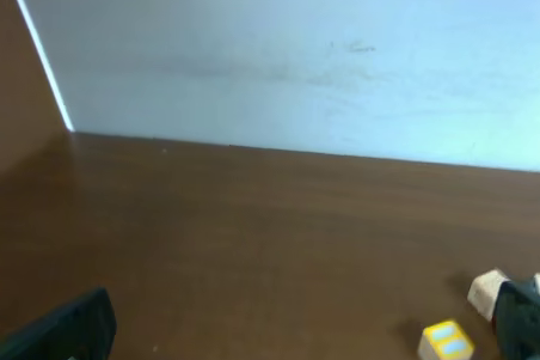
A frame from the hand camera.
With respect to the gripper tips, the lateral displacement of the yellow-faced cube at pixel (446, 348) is 113mm right.
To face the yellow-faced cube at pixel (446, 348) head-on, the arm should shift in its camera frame down.
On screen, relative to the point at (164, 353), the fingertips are higher.
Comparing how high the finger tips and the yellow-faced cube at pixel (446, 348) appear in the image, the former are higher.
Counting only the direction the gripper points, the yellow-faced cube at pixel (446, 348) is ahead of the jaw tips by 146mm.
